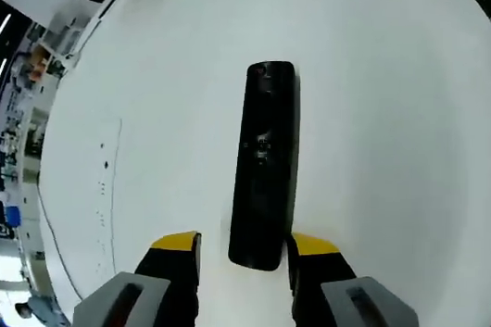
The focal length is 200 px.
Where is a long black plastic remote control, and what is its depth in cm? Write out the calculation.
Pixel: (262, 165)
Opposite edges: (238, 162), (297, 168)
Size in the image = sqrt((297 - 238)**2 + (168 - 162)**2) = 59 px
Actual size ~ 4.0 cm
Distance = focal length * actual size / size in the image = 200 * 4.0 / 59 = 13.6 cm
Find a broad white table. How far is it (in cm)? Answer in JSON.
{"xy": [404, 83], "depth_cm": 11.6}
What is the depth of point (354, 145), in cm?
12.3
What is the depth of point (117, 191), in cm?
19.2
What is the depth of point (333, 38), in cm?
14.6
